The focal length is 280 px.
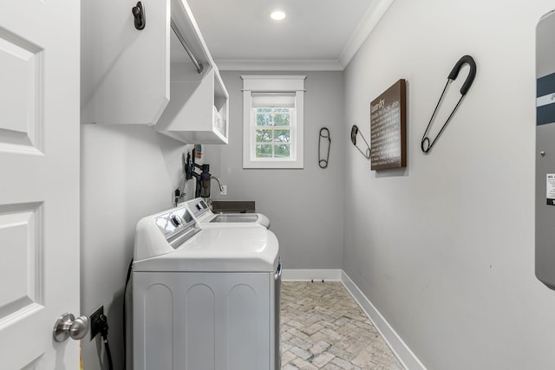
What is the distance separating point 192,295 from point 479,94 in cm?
150

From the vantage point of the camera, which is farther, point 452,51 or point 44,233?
point 452,51

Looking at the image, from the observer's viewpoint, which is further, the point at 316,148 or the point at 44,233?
the point at 316,148

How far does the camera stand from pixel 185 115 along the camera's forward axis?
66.9 inches

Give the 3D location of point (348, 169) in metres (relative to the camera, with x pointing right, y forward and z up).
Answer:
(0.81, 3.17, 0.18)

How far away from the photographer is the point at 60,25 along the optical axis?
2.20 ft

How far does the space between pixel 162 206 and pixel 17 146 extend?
4.53 feet

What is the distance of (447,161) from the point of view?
1396 millimetres

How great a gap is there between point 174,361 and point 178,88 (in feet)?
4.77

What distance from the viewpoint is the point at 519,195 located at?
3.27 feet

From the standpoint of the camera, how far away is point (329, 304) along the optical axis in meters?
2.71

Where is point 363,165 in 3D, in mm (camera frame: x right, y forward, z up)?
(826, 2648, 183)

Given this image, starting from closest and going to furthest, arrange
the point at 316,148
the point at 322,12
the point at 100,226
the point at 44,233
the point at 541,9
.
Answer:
the point at 44,233, the point at 541,9, the point at 100,226, the point at 322,12, the point at 316,148

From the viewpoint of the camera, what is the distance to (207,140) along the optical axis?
7.61 feet

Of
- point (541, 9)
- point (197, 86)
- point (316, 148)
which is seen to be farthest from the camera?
point (316, 148)

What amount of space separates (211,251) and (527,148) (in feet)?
4.20

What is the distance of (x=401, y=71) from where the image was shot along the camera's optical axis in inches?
74.5

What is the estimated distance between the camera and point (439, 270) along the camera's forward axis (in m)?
1.46

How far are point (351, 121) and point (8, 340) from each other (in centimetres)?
299

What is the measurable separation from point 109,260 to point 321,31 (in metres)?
2.50

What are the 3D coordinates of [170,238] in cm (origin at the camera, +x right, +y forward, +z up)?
(-53, 137, -27)

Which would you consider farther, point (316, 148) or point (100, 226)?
point (316, 148)

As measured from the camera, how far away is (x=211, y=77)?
1730 millimetres
